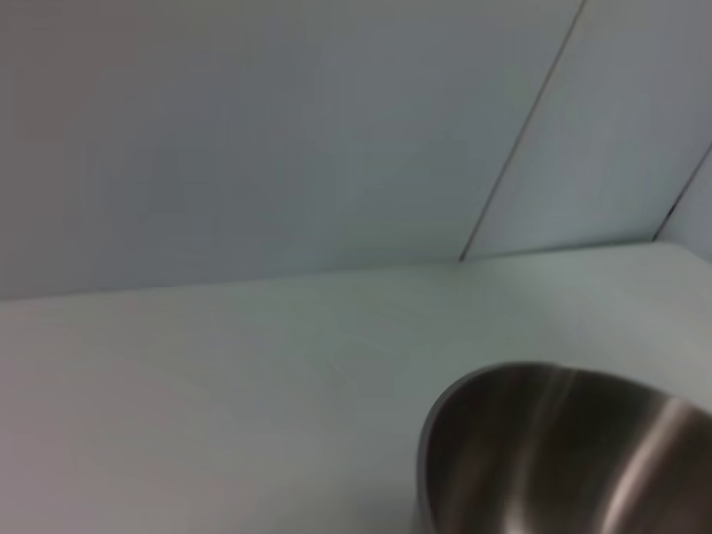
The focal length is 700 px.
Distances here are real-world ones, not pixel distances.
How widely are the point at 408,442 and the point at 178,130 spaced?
20.8cm

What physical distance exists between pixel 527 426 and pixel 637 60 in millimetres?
402

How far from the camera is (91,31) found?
316 millimetres

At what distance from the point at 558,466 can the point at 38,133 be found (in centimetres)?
29.3

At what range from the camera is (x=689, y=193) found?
33.44 inches

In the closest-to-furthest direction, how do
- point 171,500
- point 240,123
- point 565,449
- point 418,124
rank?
point 171,500, point 565,449, point 240,123, point 418,124

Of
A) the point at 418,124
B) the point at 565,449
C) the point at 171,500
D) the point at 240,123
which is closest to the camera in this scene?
the point at 171,500

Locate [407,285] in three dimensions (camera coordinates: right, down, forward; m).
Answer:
(0.039, 0.014, 0.538)

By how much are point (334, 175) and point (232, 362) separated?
143 mm

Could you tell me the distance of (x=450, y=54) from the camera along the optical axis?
1.502ft

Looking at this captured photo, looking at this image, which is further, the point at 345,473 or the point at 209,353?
the point at 209,353

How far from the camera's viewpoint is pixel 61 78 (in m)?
0.320

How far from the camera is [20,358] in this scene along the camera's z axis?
1.115ft

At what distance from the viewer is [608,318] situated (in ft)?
1.990

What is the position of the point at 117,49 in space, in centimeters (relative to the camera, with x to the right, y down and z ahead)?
(-11.1, -10.1, 32.7)

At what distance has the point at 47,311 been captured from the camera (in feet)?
1.232

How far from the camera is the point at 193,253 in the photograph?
0.426 meters

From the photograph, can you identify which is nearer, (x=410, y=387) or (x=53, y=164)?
(x=53, y=164)

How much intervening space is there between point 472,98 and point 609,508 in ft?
0.935

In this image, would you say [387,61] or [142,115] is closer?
[142,115]

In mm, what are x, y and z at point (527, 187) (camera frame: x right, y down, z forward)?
(149, -69, 611)

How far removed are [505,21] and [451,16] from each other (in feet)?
0.172

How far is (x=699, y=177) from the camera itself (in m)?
0.839
